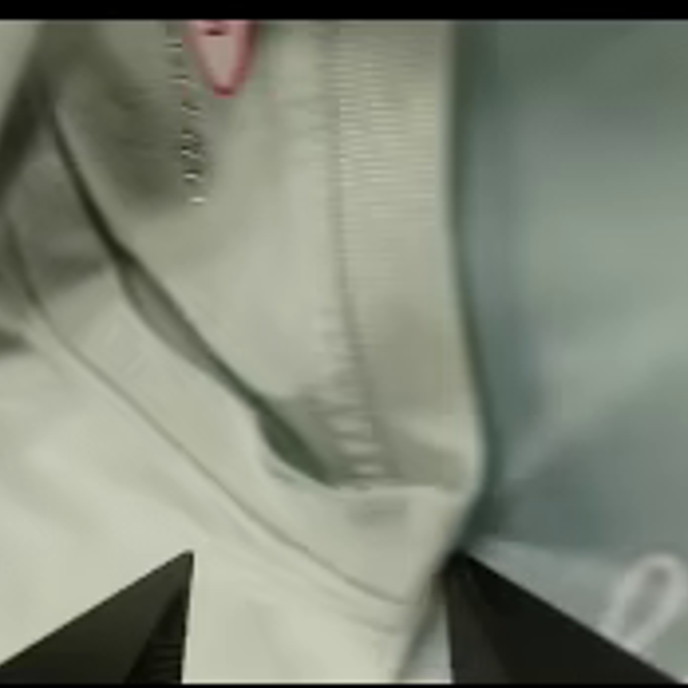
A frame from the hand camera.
[request] Depth of the spot at column 294, row 472 from the viewer? Roughly is fine. Use a full sentence.
[reply] The camera sees the spot at column 294, row 472 at a depth of 180 mm.
[request] What is the true 3D distance from the spot at column 330, row 128 to the spot at column 666, row 480? Roughly is fine. Use a full sentence.
[reply] The spot at column 330, row 128 and the spot at column 666, row 480 sit about 81 mm from each other.
[request] farther from camera: the spot at column 330, row 128 or the spot at column 92, row 602? Use a full sentence.
[reply] Looking at the spot at column 330, row 128 and the spot at column 92, row 602, the one further back is the spot at column 92, row 602.
